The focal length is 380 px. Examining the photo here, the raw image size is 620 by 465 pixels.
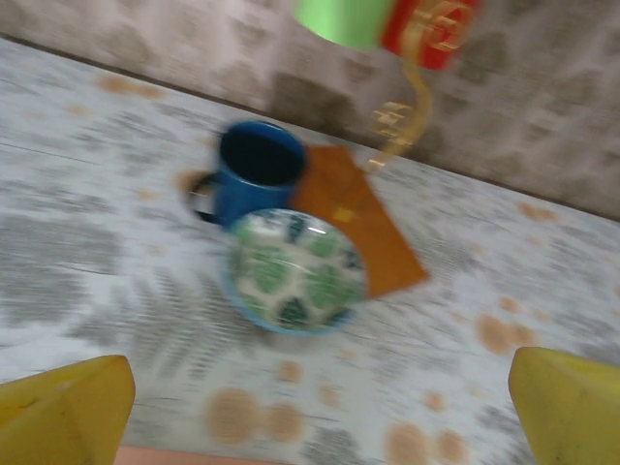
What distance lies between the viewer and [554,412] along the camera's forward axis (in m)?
0.078

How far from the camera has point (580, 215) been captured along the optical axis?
24.94 inches

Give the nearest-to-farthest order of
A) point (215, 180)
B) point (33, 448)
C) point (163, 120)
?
point (33, 448)
point (215, 180)
point (163, 120)

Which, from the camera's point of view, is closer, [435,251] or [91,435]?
[91,435]

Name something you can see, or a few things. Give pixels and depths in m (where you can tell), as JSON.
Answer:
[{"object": "mug", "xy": [254, 174]}, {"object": "bowl", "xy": [295, 272], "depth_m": 0.361}]

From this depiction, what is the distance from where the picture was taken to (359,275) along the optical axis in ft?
1.089

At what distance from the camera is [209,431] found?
272 millimetres

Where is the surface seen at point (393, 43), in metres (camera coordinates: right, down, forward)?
(0.079, -0.186, 0.366)

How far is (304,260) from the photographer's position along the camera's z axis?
0.364 m

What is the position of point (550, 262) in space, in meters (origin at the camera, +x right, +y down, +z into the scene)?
(0.334, 0.041, 0.527)

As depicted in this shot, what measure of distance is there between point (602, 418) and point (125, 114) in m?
0.491

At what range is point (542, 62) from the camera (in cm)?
46.5

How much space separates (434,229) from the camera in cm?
49.0

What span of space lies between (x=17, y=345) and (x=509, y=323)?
466 mm

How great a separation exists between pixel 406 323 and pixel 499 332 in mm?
118

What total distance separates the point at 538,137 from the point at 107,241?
1.893 feet

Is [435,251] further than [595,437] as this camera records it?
Yes

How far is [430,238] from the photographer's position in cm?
47.5
